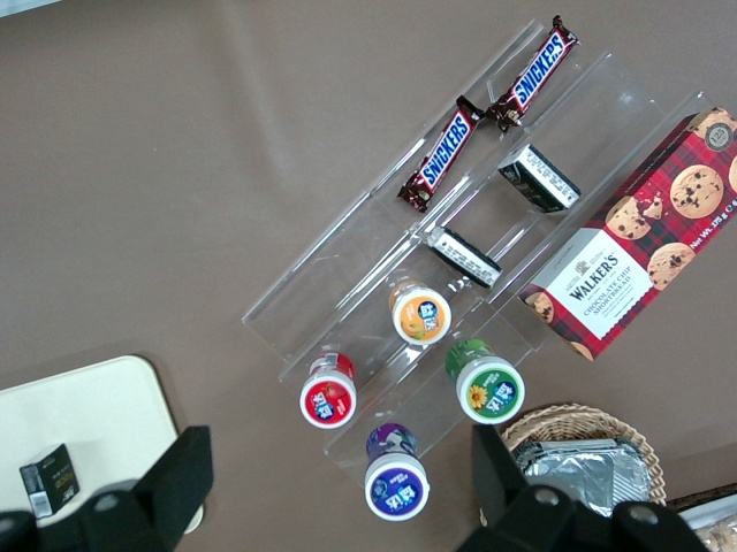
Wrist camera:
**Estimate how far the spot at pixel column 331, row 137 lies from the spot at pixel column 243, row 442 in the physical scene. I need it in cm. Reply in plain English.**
~40.0 cm

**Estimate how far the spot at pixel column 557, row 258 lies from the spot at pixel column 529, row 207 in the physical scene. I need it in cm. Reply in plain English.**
~13.4 cm

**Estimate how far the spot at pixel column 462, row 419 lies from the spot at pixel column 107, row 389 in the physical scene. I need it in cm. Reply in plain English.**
~44.7 cm

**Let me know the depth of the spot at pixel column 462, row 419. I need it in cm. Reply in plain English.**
It's 59.0 cm away.

